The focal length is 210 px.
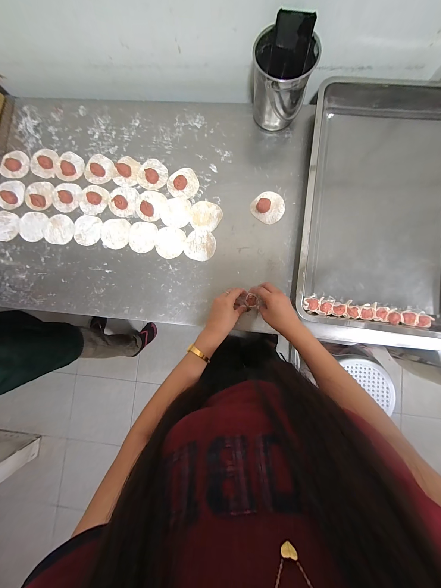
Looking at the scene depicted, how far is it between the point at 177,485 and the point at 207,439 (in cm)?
4.0

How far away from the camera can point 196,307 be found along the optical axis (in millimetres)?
528

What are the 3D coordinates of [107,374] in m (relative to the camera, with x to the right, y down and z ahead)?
(-0.712, 0.503, 1.310)

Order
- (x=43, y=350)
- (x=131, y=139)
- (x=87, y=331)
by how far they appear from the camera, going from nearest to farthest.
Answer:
(x=131, y=139) → (x=43, y=350) → (x=87, y=331)

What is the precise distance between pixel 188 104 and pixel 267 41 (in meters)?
0.226

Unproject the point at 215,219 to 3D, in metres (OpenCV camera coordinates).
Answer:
(-0.014, -0.192, 0.539)

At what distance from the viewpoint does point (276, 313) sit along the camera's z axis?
0.425m

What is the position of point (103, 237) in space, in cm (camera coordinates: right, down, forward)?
(-31.2, -15.2, 55.8)

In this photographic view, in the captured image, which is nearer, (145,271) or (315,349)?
(315,349)

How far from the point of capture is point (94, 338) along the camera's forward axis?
2.980 ft

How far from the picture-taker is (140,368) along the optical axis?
130.8 cm

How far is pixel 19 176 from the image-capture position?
1.890ft

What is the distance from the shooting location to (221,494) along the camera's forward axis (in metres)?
0.158

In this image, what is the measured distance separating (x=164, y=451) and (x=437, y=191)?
0.791m

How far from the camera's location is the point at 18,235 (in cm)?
56.2

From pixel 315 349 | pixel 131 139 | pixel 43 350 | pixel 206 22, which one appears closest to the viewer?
pixel 315 349

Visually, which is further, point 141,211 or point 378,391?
point 378,391

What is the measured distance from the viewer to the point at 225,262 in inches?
20.87

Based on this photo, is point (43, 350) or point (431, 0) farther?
point (43, 350)

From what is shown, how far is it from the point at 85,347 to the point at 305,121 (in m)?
1.104

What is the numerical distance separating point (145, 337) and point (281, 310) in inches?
42.09

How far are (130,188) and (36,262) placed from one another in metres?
0.320

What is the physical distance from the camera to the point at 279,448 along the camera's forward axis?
0.178m
